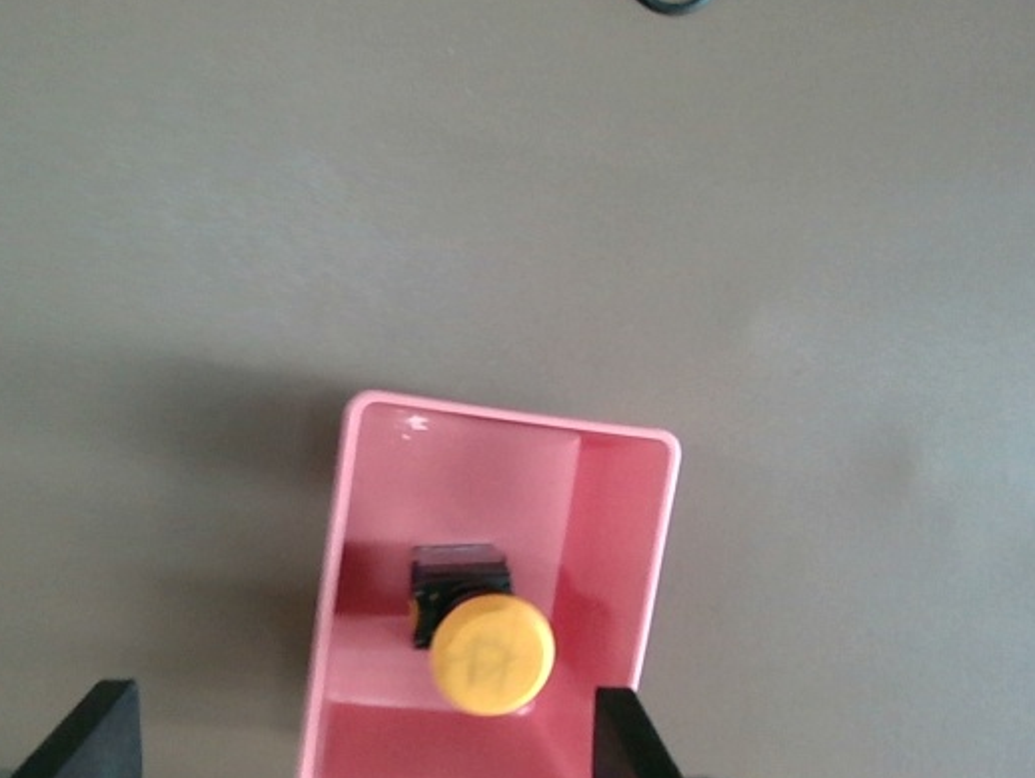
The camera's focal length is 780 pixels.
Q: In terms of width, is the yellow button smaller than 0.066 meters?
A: Yes.
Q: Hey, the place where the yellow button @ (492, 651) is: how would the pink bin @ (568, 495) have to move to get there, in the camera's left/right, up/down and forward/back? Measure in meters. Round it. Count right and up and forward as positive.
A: -0.04, -0.04, -0.08
